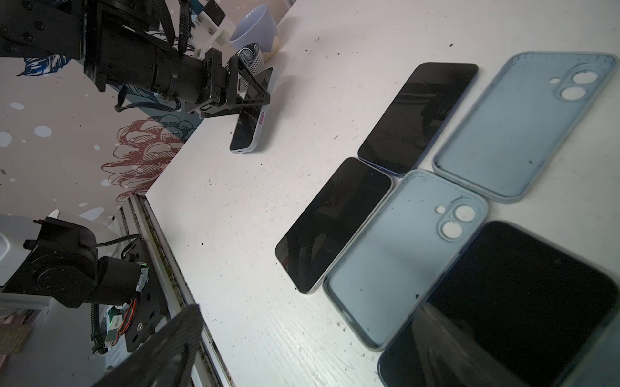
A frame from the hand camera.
Robot, how far are your fingertips from the dark phone seen at <520, 302>?
Options: 9.0 inches | 13.3 inches | 19.8 inches | 6.0 inches

6.0 inches

